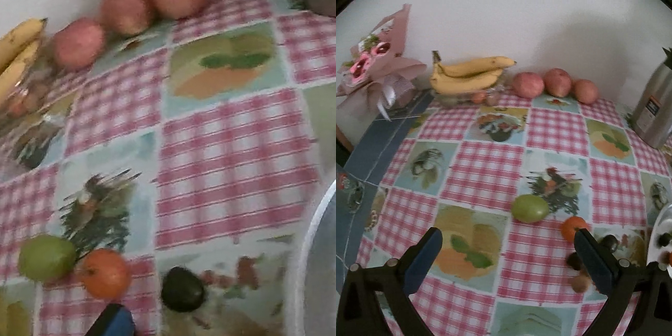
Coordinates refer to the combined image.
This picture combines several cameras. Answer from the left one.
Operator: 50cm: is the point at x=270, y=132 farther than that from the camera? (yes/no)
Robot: no
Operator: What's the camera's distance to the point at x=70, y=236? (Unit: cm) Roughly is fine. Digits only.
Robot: 30
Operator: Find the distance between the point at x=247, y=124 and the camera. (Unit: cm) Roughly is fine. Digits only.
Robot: 27
